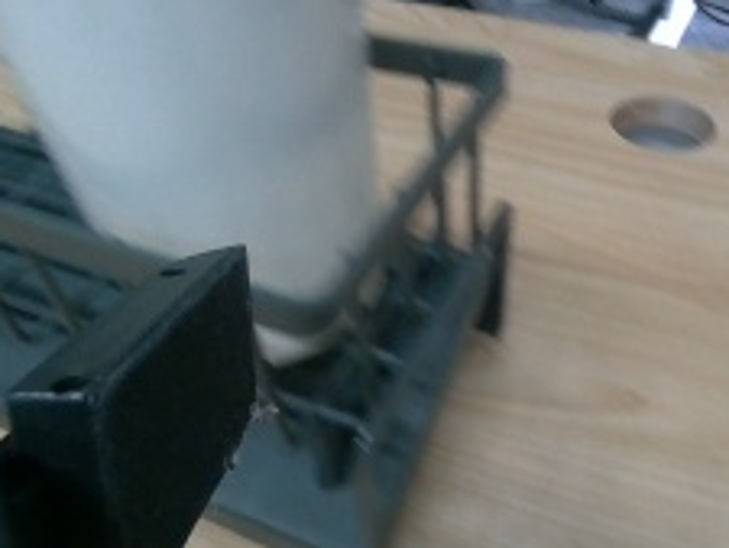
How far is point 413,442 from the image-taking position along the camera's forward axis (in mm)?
185

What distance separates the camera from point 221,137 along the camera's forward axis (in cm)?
12.9

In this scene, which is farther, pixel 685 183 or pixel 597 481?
pixel 685 183

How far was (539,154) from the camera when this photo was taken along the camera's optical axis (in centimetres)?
31.5

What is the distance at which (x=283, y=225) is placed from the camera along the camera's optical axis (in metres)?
0.145

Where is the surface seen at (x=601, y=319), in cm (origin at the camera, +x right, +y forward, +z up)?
(8.3, 24.0, -1.6)

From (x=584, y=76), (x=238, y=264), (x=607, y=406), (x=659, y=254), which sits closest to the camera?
(x=238, y=264)

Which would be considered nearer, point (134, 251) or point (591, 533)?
point (134, 251)

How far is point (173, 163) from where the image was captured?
131 millimetres

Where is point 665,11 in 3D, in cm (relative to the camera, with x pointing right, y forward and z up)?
(72.4, 159.5, 63.4)

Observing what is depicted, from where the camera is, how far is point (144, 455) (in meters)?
0.070

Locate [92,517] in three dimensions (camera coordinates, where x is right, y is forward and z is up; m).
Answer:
(-0.024, 0.067, -0.021)

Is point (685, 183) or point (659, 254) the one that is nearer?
point (659, 254)

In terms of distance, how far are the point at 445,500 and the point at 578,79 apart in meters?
0.248

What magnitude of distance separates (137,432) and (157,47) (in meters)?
0.070

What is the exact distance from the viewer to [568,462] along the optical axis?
202mm

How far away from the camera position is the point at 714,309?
0.773ft

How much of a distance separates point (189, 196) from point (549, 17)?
1746 millimetres

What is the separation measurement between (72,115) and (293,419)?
0.102 meters

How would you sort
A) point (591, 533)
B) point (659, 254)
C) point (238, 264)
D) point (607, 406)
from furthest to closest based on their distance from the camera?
point (659, 254) → point (607, 406) → point (591, 533) → point (238, 264)

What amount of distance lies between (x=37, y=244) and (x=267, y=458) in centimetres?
8.3

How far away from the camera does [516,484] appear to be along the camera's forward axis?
0.199 meters

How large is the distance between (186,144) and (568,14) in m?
1.767
